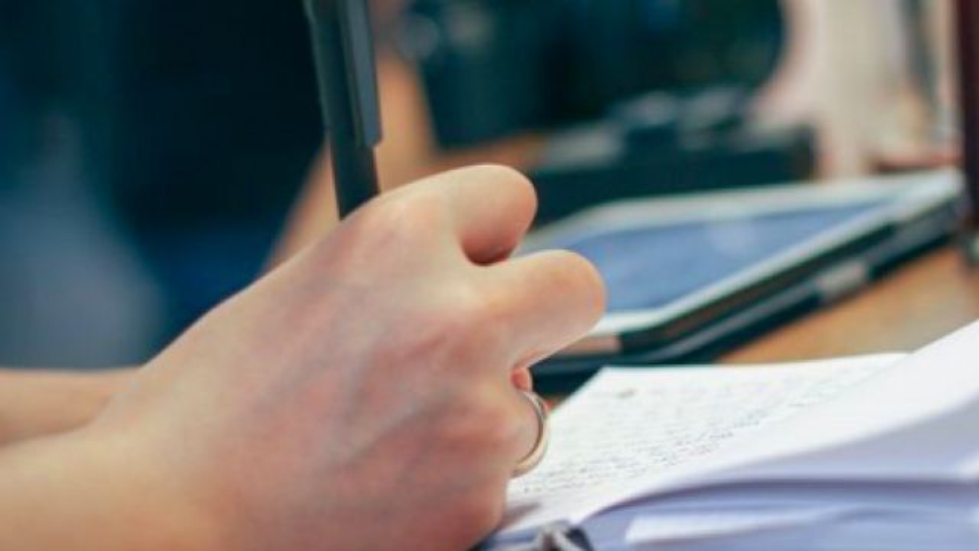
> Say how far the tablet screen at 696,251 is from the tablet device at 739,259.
40 mm
